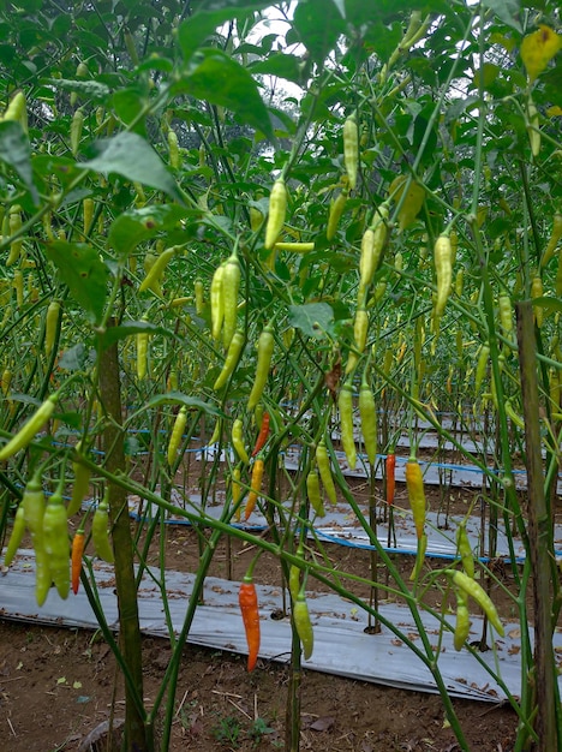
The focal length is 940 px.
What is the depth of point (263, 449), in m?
0.72
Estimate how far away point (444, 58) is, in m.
0.66
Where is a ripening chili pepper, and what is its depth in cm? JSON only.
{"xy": [37, 535], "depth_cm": 41.5}
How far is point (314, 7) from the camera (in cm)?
42.4
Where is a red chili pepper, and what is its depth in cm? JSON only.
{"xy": [250, 619], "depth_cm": 58.0}
